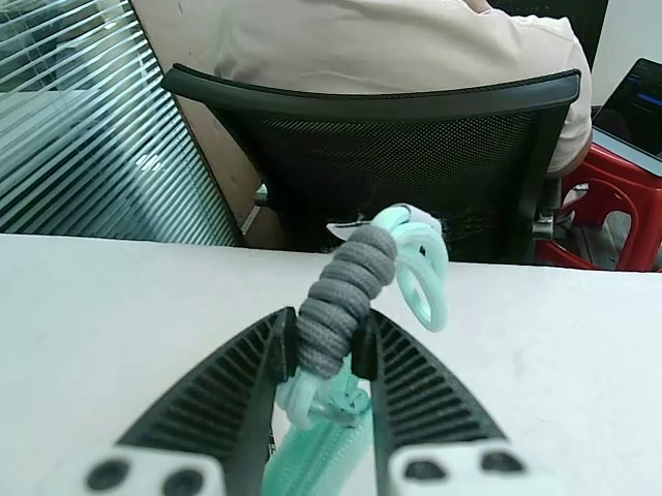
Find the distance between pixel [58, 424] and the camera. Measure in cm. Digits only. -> 44.8
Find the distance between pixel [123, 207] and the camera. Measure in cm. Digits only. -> 112.3
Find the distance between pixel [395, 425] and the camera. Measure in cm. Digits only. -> 9.0
